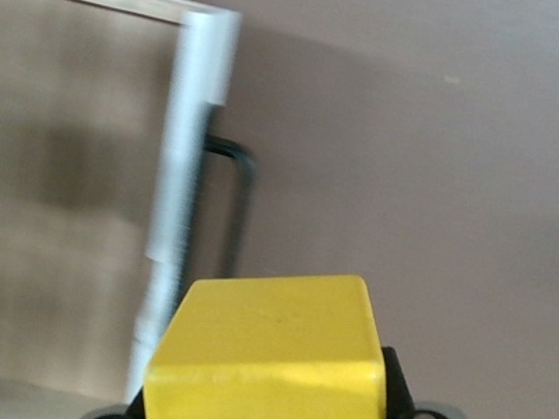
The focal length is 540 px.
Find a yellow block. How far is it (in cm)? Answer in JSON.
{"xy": [266, 376], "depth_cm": 10.9}
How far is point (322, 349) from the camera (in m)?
0.115
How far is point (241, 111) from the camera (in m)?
0.469
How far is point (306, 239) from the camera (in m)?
0.499
